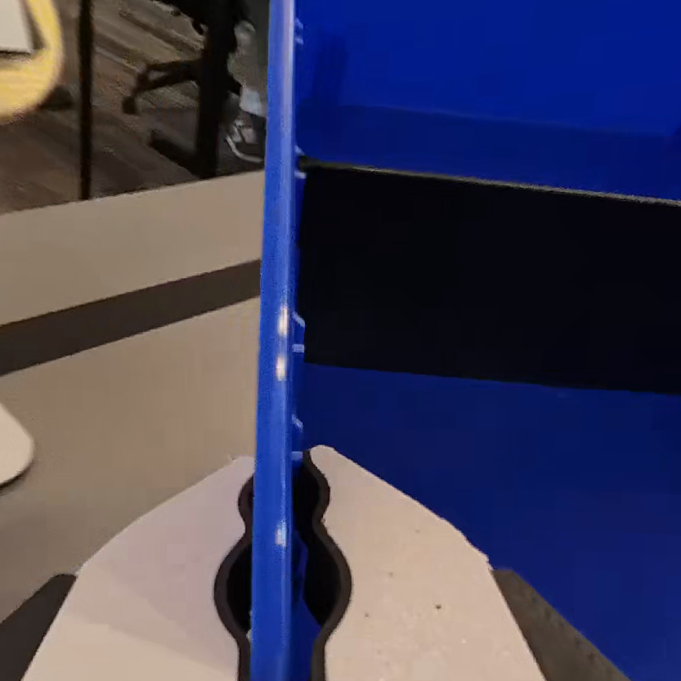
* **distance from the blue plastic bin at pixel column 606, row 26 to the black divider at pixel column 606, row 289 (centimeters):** 14.1
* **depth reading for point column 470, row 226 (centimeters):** 17.5
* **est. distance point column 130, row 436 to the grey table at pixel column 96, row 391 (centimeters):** 4.5
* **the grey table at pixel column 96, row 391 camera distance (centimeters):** 39.5
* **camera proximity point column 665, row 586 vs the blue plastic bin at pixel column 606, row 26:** point column 665, row 586
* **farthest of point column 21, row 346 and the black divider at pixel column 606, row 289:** point column 21, row 346
